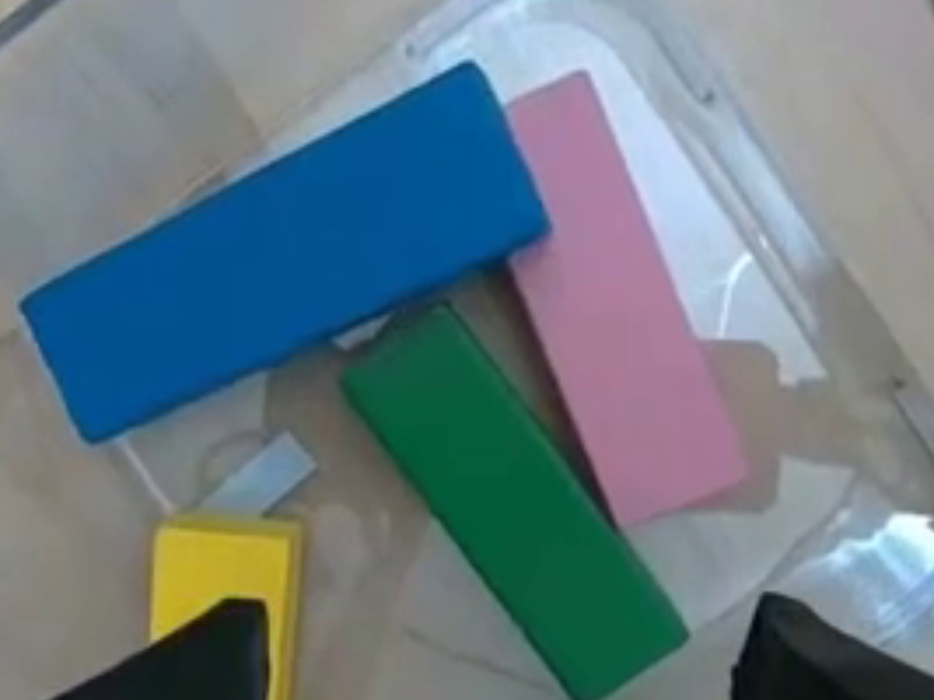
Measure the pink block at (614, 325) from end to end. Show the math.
True size ≈ 7.6 cm
Opposite edges: (523, 98), (686, 504)
Size in the image = √((686 - 523)² + (504 - 98)²) = 437 px
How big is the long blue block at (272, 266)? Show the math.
True size ≈ 8.9 cm
Opposite edges: (54, 376), (511, 147)
Size in the image = √((511 - 54)² + (376 - 147)²) = 511 px
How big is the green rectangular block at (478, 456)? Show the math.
True size ≈ 7.5 cm
Opposite edges: (389, 337), (638, 671)
Size in the image = √((638 - 389)² + (671 - 337)²) = 417 px
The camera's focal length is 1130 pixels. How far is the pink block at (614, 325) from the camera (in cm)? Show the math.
Depth = focal length × true size / size in the image = 1130 × 7.6 / 437 = 19.7 cm
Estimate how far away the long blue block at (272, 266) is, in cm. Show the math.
Depth = focal length × true size / size in the image = 1130 × 8.9 / 511 = 19.7 cm
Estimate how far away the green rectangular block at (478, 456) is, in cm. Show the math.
Depth = focal length × true size / size in the image = 1130 × 7.5 / 417 = 20.3 cm
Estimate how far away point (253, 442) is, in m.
0.22
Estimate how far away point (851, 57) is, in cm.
20.5
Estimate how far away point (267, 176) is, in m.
0.19
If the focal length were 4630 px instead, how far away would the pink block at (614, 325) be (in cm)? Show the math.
Depth = focal length × true size / size in the image = 4630 × 7.6 / 437 = 80.5 cm
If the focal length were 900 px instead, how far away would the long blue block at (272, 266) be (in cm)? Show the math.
Depth = focal length × true size / size in the image = 900 × 8.9 / 511 = 15.7 cm
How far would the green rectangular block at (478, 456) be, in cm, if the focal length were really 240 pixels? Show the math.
Depth = focal length × true size / size in the image = 240 × 7.5 / 417 = 4.3 cm
